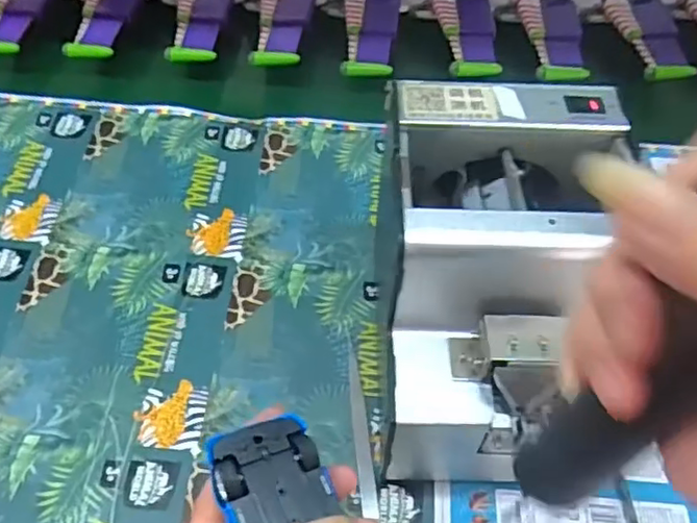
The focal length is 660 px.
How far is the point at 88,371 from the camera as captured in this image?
413 mm

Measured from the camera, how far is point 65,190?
508 millimetres

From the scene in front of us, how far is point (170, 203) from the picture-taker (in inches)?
19.76

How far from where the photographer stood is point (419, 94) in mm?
362

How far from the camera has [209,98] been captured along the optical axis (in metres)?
0.657

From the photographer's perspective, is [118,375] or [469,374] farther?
[118,375]

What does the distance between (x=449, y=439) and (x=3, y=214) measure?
0.359 meters

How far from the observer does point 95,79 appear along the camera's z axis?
0.634m

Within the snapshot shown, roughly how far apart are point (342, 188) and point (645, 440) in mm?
331

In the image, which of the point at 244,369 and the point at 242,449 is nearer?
the point at 242,449

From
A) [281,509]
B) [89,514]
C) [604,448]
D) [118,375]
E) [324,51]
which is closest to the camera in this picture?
[604,448]

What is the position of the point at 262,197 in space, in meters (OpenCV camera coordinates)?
(-0.066, -0.049, 0.511)

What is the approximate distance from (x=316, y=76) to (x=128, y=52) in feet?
0.583

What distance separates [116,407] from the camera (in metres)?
0.398

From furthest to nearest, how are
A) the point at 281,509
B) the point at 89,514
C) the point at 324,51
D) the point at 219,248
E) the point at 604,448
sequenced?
the point at 324,51 → the point at 219,248 → the point at 89,514 → the point at 281,509 → the point at 604,448

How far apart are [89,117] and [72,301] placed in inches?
7.37

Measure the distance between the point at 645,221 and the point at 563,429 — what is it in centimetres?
11.7

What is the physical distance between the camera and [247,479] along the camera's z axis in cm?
30.9

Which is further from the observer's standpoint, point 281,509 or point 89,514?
point 89,514

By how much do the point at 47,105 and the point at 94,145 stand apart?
0.220 ft

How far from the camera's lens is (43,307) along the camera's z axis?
0.442 meters

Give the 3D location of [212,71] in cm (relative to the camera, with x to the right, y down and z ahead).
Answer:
(-13.3, -18.5, 65.8)

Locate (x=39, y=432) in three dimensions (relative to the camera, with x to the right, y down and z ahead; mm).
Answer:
(-184, 102, 387)
